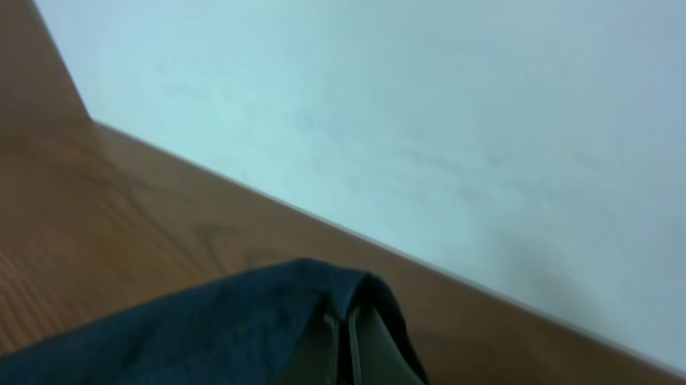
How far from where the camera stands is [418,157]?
346 millimetres

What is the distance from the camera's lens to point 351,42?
0.32 meters

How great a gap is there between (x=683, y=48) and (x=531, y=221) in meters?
0.15

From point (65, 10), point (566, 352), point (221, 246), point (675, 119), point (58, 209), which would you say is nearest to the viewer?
point (675, 119)

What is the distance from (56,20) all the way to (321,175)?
607 mm

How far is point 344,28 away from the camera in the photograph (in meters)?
0.32

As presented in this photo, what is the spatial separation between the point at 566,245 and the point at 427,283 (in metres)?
0.15

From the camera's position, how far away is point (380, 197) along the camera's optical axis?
0.40 meters

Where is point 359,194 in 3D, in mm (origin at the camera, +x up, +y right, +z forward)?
(-2, 19, 420)

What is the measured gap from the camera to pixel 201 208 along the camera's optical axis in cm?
52.7

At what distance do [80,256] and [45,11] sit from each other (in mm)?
499

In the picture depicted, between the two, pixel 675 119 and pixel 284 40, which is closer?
pixel 675 119

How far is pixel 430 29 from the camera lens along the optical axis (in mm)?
278

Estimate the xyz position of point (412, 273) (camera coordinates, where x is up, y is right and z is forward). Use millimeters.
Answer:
(-92, 80, 415)

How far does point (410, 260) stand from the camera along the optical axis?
430 millimetres

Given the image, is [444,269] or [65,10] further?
[65,10]

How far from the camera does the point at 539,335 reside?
34.8cm

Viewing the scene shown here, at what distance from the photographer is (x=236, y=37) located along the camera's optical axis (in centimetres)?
40.5

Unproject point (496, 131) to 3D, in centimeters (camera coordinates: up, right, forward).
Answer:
(4.9, 12.3, 28.9)

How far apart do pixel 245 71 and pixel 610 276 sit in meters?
0.42

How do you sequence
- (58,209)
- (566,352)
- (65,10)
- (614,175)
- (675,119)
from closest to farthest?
1. (675,119)
2. (614,175)
3. (566,352)
4. (58,209)
5. (65,10)

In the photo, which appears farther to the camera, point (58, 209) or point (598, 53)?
point (58, 209)

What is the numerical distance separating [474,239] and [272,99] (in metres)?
0.27
